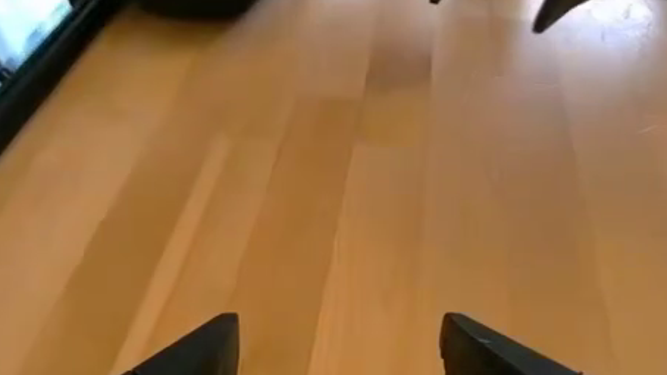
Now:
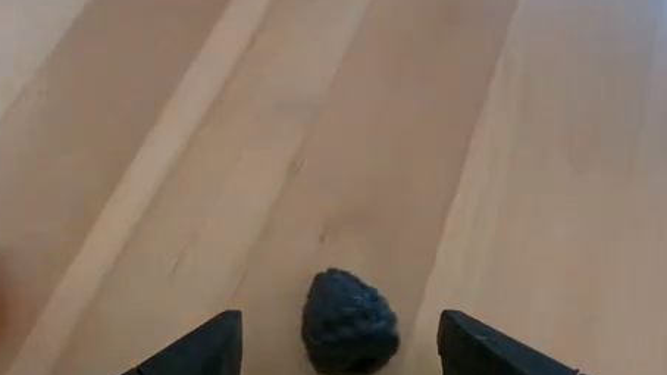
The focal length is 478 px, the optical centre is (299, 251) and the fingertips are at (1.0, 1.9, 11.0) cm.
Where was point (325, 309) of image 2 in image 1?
out of view
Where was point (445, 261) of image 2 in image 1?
out of view
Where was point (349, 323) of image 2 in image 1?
out of view
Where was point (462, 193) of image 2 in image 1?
[320, 333]
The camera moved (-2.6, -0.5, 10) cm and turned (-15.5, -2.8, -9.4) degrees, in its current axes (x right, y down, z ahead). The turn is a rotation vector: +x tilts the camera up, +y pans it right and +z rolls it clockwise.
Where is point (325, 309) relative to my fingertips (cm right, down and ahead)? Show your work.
In image 1: out of view, so can't triangulate
Estimated depth ≈ 11.0 cm
Right of the camera = (x - centre x) · depth / focal length = (325 - 299) · 11.0 / 478 = 0.6 cm
Down from the camera = (y - centre y) · depth / focal length = (309 - 251) · 11.0 / 478 = 1.3 cm
Offset = (right, down, depth) - fingertips = (0.6, 1.3, 11.0) - (1.0, 1.9, 11.0) = (-0.4, -0.6, 0.0) cm
Would closing now pinch that exact spot? yes
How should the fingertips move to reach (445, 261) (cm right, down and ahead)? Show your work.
In image 1: out of view, so can't triangulate
Estimated depth ≈ 12.8 cm
Right of the camera = (x - centre x) · depth / focal length = (445 - 299) · 12.8 / 478 = 3.9 cm
Down from the camera = (y - centre y) · depth / focal length = (261 - 251) · 12.8 / 478 = 0.3 cm
Offset = (right, down, depth) - fingertips = (3.9, 0.3, 12.8) - (1.0, 1.9, 11.0) = (2.9, -1.6, 1.8) cm
Would closing now pinch that exact spot? no
